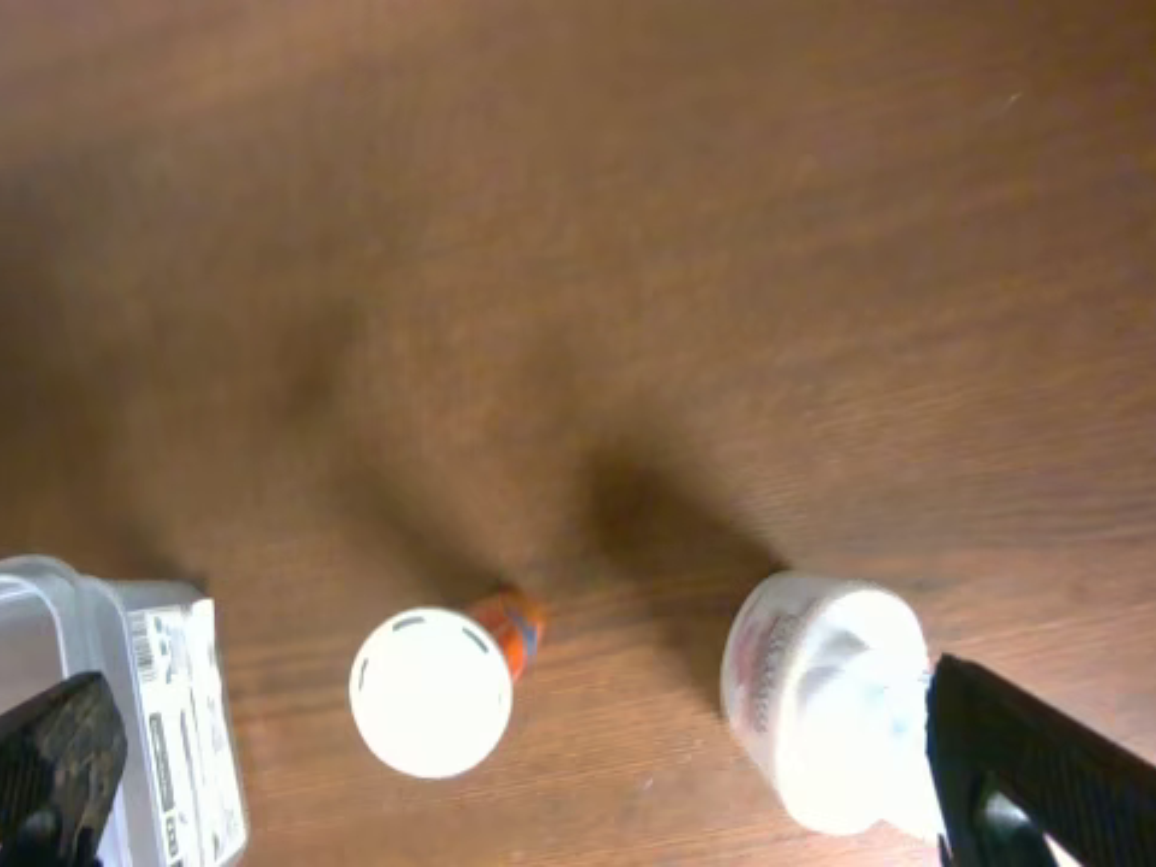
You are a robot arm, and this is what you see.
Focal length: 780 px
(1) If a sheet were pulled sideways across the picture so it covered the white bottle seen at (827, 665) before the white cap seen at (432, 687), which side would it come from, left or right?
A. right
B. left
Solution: A
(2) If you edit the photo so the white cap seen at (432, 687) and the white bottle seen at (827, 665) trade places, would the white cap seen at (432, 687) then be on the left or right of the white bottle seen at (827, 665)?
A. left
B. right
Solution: B
